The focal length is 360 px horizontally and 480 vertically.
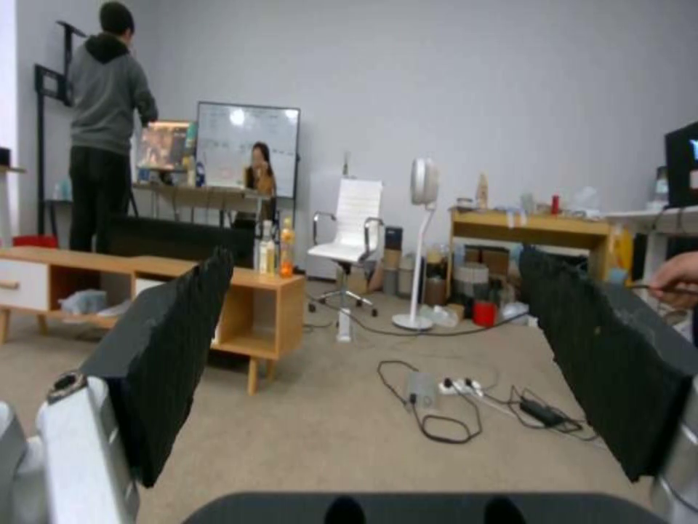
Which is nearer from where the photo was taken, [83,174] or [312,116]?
[83,174]

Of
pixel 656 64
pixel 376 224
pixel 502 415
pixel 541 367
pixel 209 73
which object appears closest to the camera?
pixel 502 415

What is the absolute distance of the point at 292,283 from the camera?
1641 millimetres

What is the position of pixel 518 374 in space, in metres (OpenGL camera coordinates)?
(0.981, -0.493, -2.066)

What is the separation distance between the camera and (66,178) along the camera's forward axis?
11.345 feet

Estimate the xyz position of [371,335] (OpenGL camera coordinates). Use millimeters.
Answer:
(151, -396, -2564)

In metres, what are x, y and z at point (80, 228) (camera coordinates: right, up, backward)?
(-1.832, 0.172, -2.373)

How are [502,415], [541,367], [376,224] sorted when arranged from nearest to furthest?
[502,415]
[541,367]
[376,224]

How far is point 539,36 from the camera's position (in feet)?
12.971

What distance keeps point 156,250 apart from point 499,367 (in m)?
2.037

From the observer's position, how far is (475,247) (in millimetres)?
3901

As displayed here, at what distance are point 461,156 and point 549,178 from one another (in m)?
0.986

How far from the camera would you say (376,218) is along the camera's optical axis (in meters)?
3.003

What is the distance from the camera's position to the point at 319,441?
1318 millimetres

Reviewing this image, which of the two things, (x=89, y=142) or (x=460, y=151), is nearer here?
(x=89, y=142)

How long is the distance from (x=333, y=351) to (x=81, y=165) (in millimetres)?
1911

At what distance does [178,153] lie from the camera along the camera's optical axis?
302.8 cm

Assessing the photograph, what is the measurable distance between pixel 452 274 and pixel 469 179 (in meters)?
1.158

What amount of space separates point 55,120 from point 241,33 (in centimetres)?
228.0

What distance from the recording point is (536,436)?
1445 mm

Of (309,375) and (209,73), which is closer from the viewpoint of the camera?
(309,375)

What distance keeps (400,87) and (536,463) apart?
3704 mm

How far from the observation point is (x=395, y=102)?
14.185 ft
